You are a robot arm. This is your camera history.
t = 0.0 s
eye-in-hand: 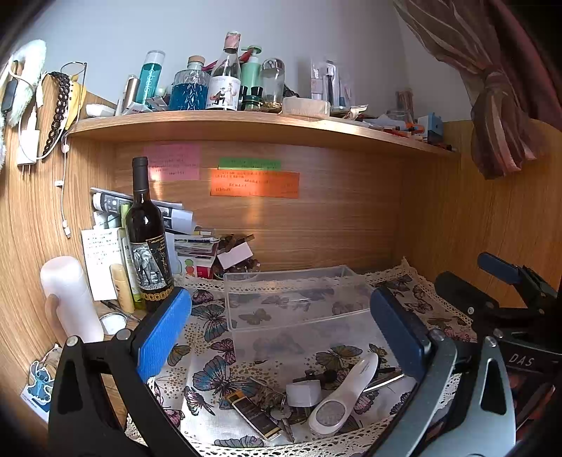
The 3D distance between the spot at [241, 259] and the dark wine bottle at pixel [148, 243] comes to 8 inches.
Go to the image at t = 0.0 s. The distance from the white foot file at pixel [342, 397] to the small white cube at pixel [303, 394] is 2 inches.
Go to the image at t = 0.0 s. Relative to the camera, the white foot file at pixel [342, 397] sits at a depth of 7 inches.
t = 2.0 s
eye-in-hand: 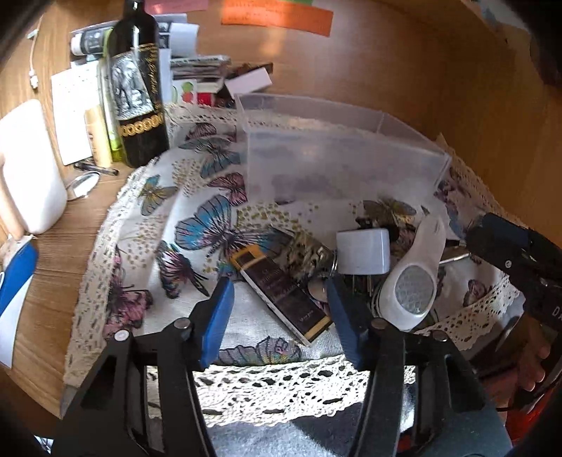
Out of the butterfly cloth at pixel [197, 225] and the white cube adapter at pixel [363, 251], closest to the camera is the white cube adapter.
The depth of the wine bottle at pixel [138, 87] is 7 inches.
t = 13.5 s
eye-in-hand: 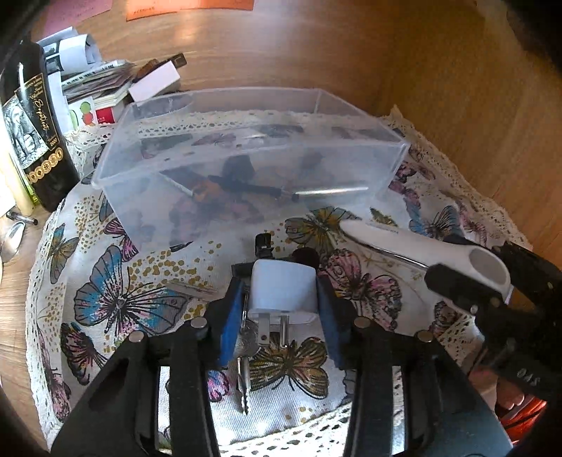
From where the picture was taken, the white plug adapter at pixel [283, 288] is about 4 inches away.
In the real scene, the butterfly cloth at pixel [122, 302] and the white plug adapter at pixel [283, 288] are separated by 4 inches, point to point.
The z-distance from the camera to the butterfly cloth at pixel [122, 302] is 4 inches.
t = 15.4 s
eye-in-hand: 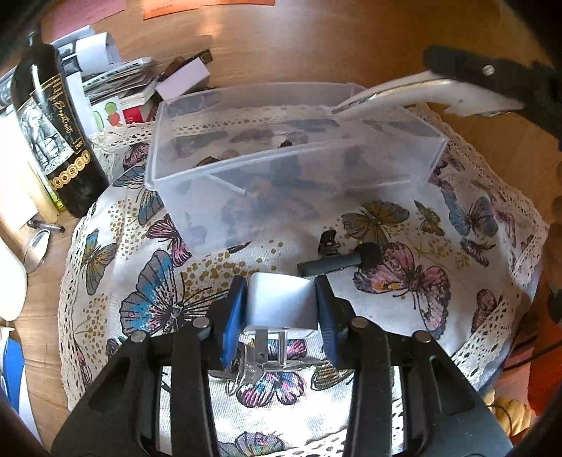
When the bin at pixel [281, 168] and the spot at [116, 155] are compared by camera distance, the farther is the spot at [116, 155].
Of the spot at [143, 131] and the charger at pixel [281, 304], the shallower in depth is the charger at pixel [281, 304].
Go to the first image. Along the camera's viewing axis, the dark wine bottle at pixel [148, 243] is 12 inches out.
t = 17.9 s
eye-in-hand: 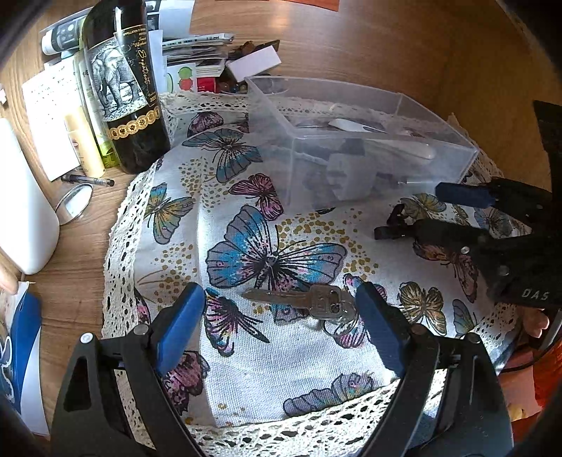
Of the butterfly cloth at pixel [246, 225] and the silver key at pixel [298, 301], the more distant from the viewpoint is the butterfly cloth.
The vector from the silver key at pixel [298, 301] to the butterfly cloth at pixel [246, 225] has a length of 3 inches.
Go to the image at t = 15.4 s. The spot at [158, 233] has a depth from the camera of 6 inches.
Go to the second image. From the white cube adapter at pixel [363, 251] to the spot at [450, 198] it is 11 inches.
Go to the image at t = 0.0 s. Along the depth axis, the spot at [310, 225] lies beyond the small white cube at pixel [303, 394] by 14 inches.
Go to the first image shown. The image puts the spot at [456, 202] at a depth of 14 inches.
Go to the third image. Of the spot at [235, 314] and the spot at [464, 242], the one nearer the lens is the spot at [235, 314].
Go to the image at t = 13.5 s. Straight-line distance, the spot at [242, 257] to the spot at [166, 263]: 2 inches.
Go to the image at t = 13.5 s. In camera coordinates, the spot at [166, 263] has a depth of 5 inches.
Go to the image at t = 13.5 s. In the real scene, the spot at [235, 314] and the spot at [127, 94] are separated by 12 inches, point to point.
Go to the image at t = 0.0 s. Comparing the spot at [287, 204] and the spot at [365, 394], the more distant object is the spot at [287, 204].
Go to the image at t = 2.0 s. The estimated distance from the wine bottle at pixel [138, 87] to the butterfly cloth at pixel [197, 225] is 7 inches.
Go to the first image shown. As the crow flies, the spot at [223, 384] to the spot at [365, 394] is 7 inches.
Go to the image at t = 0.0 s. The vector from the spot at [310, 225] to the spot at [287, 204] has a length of 3 inches.
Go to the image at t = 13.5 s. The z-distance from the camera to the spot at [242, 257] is 6 inches.
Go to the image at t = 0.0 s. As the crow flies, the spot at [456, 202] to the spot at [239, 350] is 20 inches.
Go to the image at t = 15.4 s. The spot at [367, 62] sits 13 inches from the camera.
